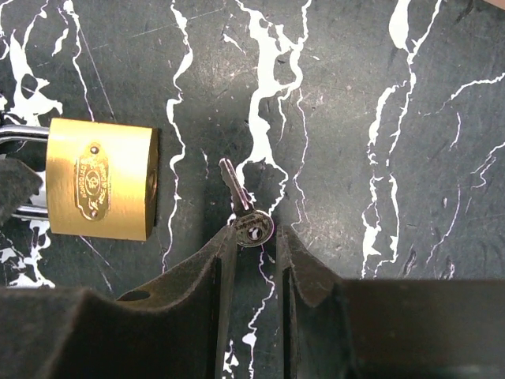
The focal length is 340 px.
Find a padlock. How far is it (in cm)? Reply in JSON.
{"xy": [101, 174], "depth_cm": 13.2}
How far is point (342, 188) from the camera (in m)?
0.161
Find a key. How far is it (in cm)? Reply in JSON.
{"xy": [254, 224], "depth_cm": 16.0}
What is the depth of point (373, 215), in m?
0.165
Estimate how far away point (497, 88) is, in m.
0.155
